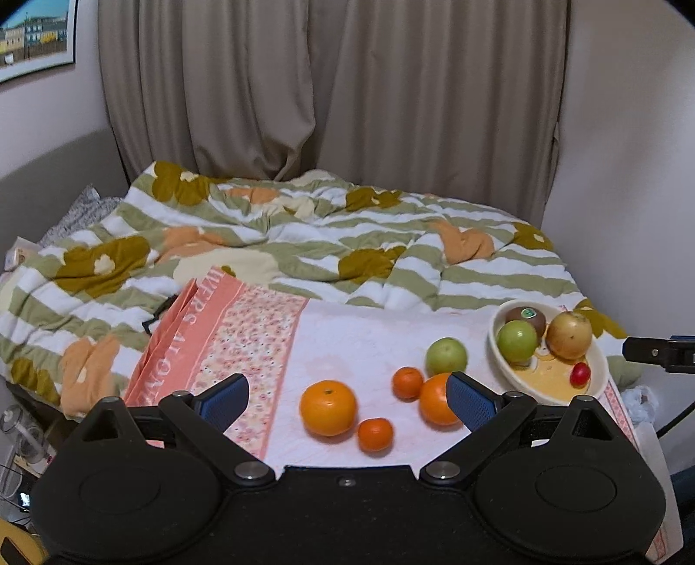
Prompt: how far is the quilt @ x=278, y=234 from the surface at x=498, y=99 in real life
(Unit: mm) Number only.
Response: 1141

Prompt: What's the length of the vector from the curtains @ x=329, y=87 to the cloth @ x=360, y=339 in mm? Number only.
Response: 1208

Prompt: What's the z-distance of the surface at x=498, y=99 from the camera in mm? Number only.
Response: 1130

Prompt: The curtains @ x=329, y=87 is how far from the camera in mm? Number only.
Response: 1154

